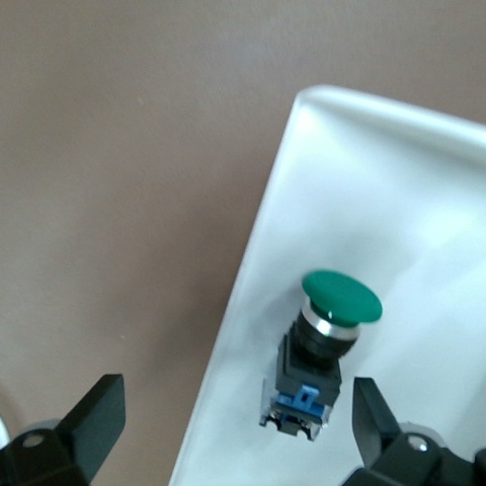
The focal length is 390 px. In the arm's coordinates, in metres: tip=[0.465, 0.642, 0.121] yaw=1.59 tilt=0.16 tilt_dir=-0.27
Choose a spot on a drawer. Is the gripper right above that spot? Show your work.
Drawer: pixel (467, 223)
Spot straight below the gripper: (252, 320)
Gap right in the image ≈ 0.114 m
Gap up in the image ≈ 0.057 m
Image right, in the arm's axes = (cos(yaw), sin(yaw)) = (cos(1.59), sin(1.59)) = (-0.019, 1.000)
Image up, in the arm's axes = (-sin(yaw), cos(yaw)) = (-1.000, -0.019)
Move = gap right × image right + gap up × image up = 0.114 × (-0.019, 1.000) + 0.057 × (-1.000, -0.019) = (-0.059, 0.113) m
Goal = tip + move = (0.465, 0.642) + (-0.059, 0.113) = (0.406, 0.755) m
Distance to move = √((-0.059)² + 0.113²) = 0.127 m
Lined up (within 0.02 m)? 0.127 ≥ 0.02, so no
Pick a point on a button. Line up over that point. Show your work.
Button: pixel (330, 339)
Spot straight below the gripper: (252, 320)
Gap right in the image ≈ 0.040 m
Gap up in the image ≈ 0.008 m, after correcting for the viewing angle (in raw pixels, the point is below the landing spot)
Image right, in the arm's axes = (cos(yaw), sin(yaw)) = (cos(1.59), sin(1.59)) = (-0.019, 1.000)
Image up, in the arm's axes = (-sin(yaw), cos(yaw)) = (-1.000, -0.019)
Move = gap right × image right + gap up × image up = 0.040 × (-0.019, 1.000) + 0.008 × (-1.000, -0.019) = (-0.009, 0.040) m
Goal = tip + move = (0.465, 0.642) + (-0.009, 0.040) = (0.456, 0.682) m
Distance to move = √((-0.009)² + 0.040²) = 0.041 m
Lined up before moving (within 0.02 m)? 0.041 ≥ 0.02, so no
